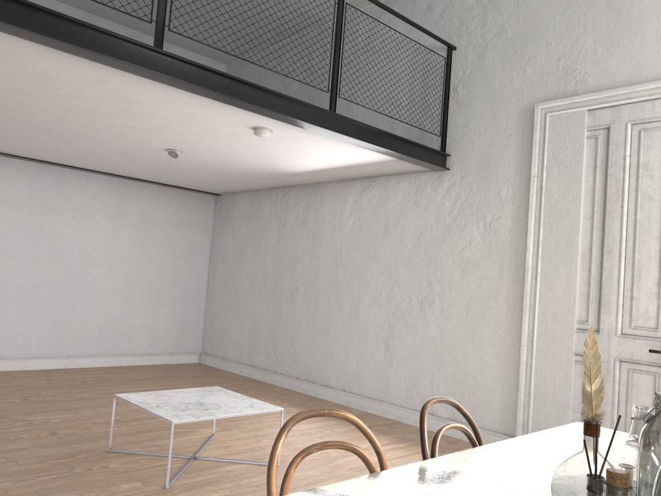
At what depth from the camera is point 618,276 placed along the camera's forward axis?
4.28 m

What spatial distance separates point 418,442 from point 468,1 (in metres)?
4.10

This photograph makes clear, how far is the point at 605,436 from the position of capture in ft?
7.19

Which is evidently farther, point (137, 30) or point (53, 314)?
point (137, 30)

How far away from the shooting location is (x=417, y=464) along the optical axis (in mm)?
1654

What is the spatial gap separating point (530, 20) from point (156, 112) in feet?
10.7

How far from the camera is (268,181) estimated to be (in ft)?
22.8

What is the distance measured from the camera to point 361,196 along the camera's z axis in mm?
6281

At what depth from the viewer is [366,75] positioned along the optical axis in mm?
6400

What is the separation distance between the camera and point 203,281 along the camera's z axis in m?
8.36

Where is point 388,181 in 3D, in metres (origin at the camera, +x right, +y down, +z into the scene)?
(0.61, -0.75, 6.01)

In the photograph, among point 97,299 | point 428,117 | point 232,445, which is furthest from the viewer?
point 97,299

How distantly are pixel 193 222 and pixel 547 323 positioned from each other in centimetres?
529

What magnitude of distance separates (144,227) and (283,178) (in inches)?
90.6

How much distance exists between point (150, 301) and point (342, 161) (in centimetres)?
377

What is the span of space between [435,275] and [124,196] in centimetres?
436

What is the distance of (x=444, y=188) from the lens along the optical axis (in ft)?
18.0

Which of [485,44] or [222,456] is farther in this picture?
[485,44]

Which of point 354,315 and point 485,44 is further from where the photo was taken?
point 354,315

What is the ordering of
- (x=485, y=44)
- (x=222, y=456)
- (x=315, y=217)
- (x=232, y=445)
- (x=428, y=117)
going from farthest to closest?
(x=315, y=217), (x=428, y=117), (x=485, y=44), (x=232, y=445), (x=222, y=456)

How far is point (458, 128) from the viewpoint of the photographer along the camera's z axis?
5.43m

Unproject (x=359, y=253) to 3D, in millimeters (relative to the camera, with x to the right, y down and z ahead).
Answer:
(312, 6, 6222)

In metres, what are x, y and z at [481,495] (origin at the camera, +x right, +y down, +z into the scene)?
(0.38, 0.61, 1.44)
